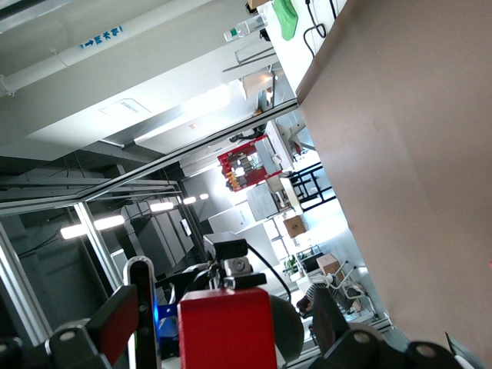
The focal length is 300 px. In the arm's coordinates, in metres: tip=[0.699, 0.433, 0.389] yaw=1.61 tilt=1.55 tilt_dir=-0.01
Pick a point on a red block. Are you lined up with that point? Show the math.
Red block: at (226, 324)
Spot straight below the gripper: right of the image
Error right in the image ≈ 0.033 m (measured parallel to the ground, though from here the point appears left of the landing spot)
Error up in the image ≈ -0.036 m
Image right, in the arm's axes = (cos(yaw), sin(yaw)) = (cos(1.61), sin(1.61)) = (-0.039, 0.999)
Image up, in the arm's axes = (-sin(yaw), cos(yaw)) = (-0.999, -0.039)
Move = error right × image right + error up × image up = 0.033 × (-0.039, 0.999) + (-0.036) × (-0.999, -0.039) = (0.035, 0.034) m
Goal = tip + move = (0.699, 0.433) + (0.035, 0.034) = (0.734, 0.467) m
Distance to move = √(0.035² + 0.034²) = 0.049 m
Lined up (within 0.02 m)? 0.049 ≥ 0.02, so no
